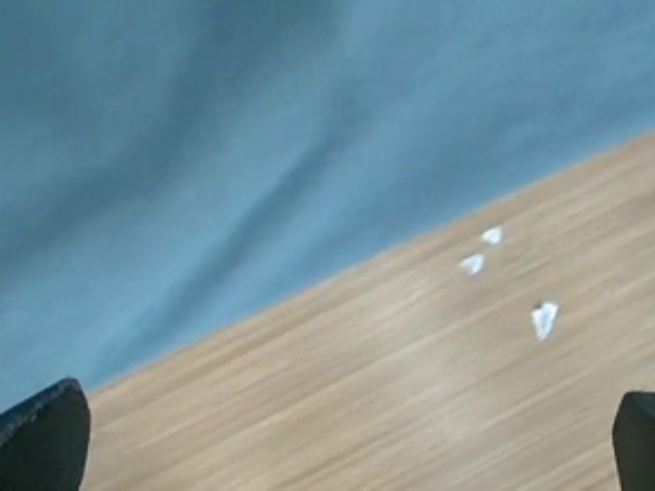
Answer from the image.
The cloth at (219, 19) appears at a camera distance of 0.199 metres.
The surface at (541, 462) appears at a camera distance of 0.335 metres.
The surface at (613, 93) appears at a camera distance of 0.246 metres.
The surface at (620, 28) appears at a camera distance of 0.235 metres.
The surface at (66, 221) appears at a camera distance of 0.214 metres.
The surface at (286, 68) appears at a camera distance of 0.211 metres.
